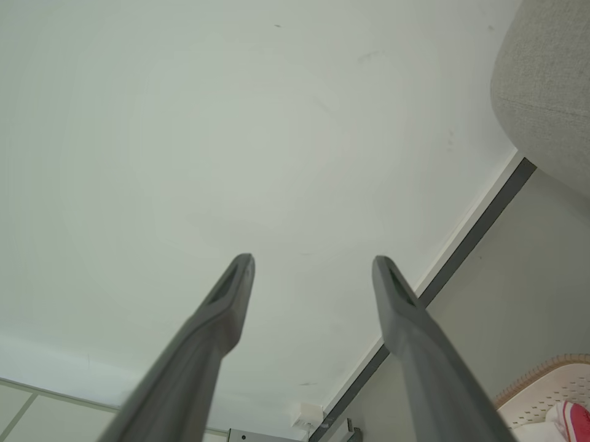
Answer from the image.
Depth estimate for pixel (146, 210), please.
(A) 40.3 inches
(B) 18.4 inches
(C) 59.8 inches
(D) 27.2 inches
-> (D)
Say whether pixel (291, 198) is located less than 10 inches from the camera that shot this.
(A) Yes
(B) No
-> (B)
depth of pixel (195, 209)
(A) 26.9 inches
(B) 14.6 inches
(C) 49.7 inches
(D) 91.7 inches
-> (A)
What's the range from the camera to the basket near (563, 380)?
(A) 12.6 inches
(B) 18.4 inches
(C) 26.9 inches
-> (A)
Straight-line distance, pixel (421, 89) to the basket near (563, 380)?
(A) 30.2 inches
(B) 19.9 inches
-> (B)
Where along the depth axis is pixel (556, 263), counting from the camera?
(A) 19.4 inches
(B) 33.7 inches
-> (A)
